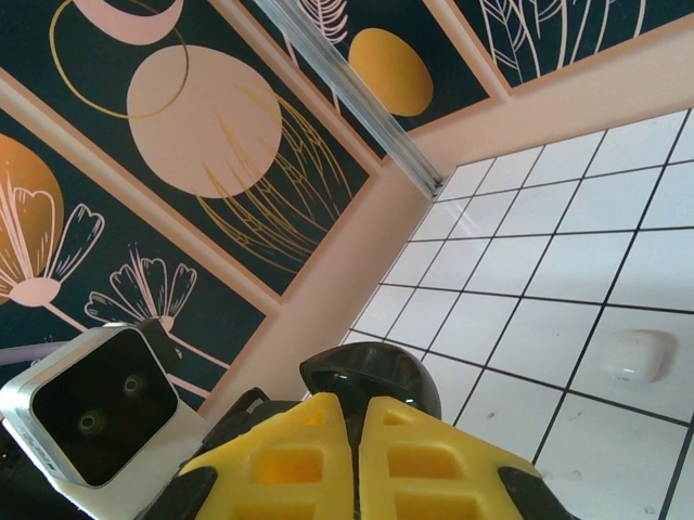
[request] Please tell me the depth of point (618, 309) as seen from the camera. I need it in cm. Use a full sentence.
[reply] Measured from the camera, point (618, 309) is 41.7 cm away.
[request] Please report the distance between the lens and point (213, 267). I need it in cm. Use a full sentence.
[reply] Measured from the camera, point (213, 267) is 71.6 cm away.
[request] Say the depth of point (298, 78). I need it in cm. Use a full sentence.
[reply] Point (298, 78) is at a depth of 79.2 cm.
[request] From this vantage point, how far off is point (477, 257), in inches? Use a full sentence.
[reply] Measured from the camera, point (477, 257) is 24.8 in away.
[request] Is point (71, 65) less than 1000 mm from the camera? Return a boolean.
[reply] True
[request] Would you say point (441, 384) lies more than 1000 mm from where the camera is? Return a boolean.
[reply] False
